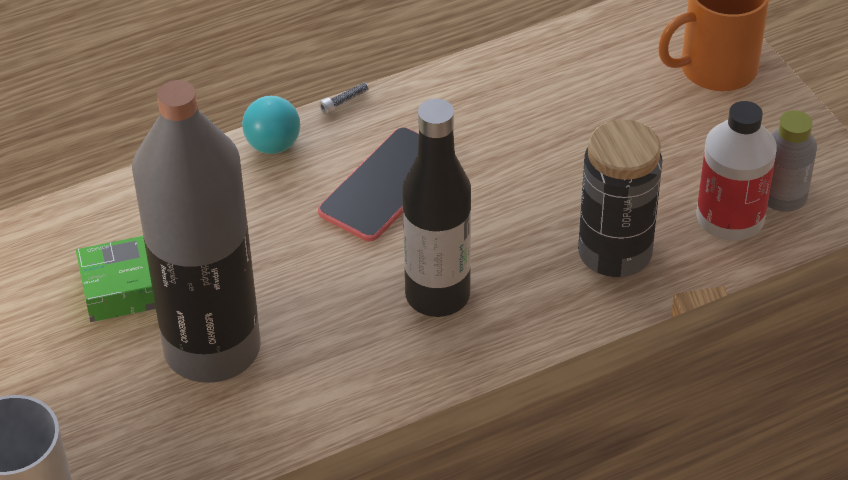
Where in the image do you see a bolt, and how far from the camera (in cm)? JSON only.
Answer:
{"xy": [342, 98], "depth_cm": 199.9}

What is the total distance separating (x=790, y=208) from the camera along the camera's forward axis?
6.232 feet

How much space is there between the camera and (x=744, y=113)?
1.799 m

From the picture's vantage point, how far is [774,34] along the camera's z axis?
335.0cm

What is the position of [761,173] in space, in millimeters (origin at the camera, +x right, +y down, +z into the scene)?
(307, -61, 1818)

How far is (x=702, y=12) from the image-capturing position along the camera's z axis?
1.954 meters

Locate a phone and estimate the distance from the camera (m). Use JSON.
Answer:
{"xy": [373, 188], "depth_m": 1.918}

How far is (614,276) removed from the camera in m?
1.841

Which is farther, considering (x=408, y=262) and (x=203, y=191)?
(x=408, y=262)

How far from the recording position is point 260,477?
5.581ft

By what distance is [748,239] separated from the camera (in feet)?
6.164

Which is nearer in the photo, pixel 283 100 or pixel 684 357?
pixel 684 357

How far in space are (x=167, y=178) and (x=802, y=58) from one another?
1.923 metres

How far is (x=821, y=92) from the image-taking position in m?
3.254

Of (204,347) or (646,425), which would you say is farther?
(204,347)

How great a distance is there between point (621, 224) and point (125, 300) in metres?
0.453

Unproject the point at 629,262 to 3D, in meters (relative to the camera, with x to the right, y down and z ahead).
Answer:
(0.188, 0.021, 1.828)

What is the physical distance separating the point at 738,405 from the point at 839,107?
200.6 centimetres

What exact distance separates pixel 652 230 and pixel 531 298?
127 mm
